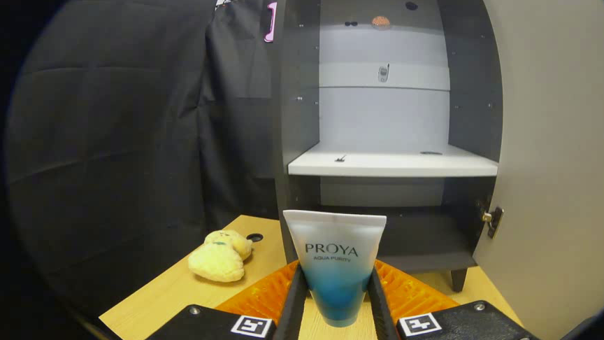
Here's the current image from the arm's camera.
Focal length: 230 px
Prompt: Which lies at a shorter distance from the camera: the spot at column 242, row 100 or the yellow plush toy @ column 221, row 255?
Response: The yellow plush toy @ column 221, row 255.

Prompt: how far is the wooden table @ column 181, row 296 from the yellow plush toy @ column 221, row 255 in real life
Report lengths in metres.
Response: 0.095 metres.

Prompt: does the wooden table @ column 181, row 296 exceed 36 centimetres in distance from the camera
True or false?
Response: False.

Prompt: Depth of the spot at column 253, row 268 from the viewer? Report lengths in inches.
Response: 10.9 inches.

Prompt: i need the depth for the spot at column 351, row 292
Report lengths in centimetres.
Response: 10.9 centimetres.

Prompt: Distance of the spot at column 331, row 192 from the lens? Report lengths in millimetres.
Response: 310 millimetres.

